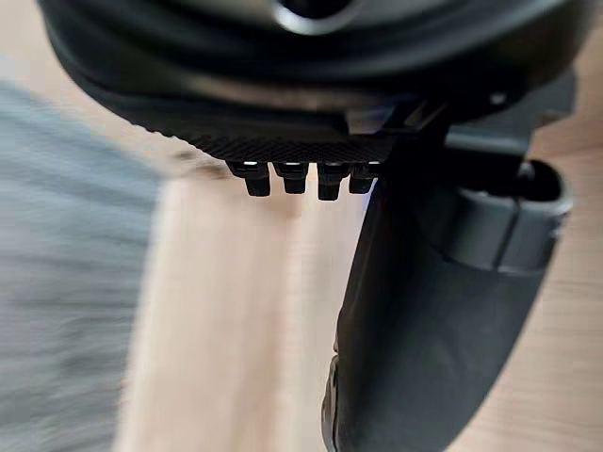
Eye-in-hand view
1. Camera-to-pixel column 395, row 422 range?
Approx. 2.4 inches
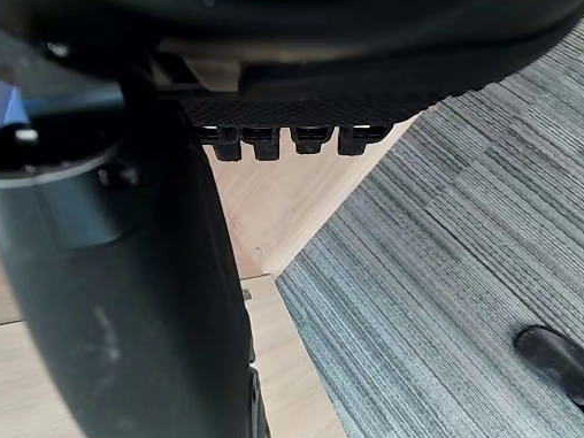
2. Camera-to-pixel column 370, row 198 range?
Approx. 25.3 inches
